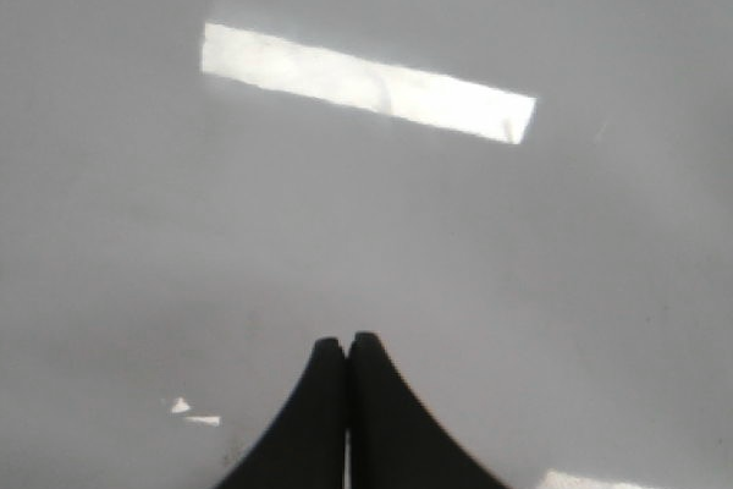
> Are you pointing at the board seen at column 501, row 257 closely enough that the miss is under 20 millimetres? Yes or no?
no
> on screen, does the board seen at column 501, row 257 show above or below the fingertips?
Above.
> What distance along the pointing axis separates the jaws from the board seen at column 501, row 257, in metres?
Approx. 0.084 metres.
